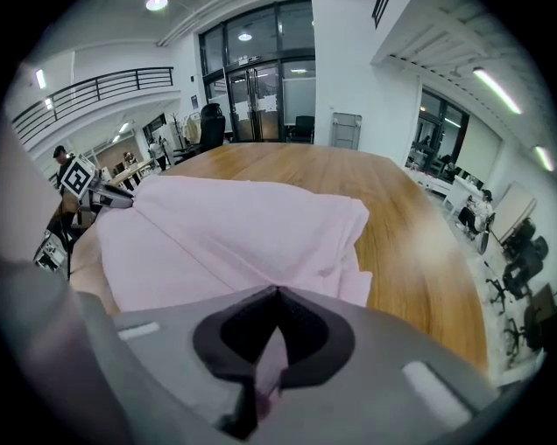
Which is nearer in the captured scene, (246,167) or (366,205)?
(366,205)

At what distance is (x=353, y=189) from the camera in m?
0.26

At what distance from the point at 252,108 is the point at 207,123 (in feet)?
10.25

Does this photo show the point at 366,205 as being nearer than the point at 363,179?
Yes

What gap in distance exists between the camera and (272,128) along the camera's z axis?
132.95 inches

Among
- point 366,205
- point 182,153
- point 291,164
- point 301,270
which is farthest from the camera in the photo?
point 182,153

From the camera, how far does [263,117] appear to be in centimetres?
323.9

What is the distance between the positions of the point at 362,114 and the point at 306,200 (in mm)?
3570

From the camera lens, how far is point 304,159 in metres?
0.42

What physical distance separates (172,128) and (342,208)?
19.724ft

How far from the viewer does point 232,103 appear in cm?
314.1

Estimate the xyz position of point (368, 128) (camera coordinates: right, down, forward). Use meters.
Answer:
(2.047, -2.163, 2.283)

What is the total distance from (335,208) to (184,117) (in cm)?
588.4

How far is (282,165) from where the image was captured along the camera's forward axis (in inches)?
14.72

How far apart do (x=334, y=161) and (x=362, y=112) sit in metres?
3.28

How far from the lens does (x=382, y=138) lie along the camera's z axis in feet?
7.51

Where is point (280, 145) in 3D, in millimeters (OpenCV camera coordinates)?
(11, -397, 623)

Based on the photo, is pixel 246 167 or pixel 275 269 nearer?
pixel 275 269

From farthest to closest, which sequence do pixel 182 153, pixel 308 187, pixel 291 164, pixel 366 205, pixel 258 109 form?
pixel 258 109 > pixel 182 153 > pixel 291 164 > pixel 308 187 > pixel 366 205

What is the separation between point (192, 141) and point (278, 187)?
551.8 cm

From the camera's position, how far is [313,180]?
0.29m

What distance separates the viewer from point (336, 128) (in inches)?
100.16

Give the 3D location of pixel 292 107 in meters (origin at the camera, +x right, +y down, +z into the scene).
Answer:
(0.386, -3.075, 2.871)
